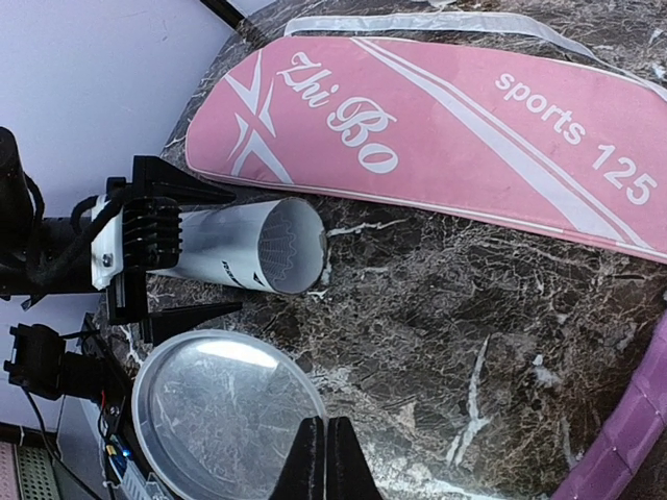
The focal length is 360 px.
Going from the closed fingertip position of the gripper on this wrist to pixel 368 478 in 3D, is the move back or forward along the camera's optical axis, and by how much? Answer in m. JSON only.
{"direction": "back", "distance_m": 0.030}

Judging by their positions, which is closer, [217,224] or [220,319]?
[217,224]

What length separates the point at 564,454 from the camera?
0.413 ft

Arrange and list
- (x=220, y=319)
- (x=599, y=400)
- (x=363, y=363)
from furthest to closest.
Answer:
1. (x=220, y=319)
2. (x=363, y=363)
3. (x=599, y=400)

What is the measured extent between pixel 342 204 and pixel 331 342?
0.105m

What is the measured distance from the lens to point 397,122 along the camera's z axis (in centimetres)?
25.6

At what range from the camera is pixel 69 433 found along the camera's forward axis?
477 mm

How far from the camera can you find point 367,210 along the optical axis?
0.846ft

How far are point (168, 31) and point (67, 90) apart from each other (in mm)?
252

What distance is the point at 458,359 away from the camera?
18.0cm

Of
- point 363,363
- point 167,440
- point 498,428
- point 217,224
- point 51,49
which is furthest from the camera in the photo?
point 51,49

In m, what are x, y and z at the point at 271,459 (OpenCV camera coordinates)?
(-0.017, 0.066, 0.099)

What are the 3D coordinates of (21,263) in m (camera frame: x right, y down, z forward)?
(-0.202, 0.008, 0.179)

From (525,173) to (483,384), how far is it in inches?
4.82

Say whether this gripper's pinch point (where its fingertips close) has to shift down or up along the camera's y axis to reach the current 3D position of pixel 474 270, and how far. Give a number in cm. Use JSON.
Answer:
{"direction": "up", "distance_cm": 4.1}

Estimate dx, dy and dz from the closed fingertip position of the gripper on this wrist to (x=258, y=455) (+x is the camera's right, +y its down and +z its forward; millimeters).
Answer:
(-21, 13, 6)

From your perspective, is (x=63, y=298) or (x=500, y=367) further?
(x=63, y=298)

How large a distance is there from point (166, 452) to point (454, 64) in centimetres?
29.0

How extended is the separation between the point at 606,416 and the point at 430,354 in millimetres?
104

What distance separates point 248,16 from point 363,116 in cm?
63.9

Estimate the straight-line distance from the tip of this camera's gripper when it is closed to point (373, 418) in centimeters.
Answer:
11.6

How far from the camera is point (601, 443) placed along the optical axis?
10.3cm

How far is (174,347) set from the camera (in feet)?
0.336

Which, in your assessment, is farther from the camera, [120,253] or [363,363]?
[363,363]

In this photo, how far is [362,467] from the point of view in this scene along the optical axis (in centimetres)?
6.7

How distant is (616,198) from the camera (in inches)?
5.72

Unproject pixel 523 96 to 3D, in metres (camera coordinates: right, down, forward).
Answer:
(0.130, -0.101, 0.194)
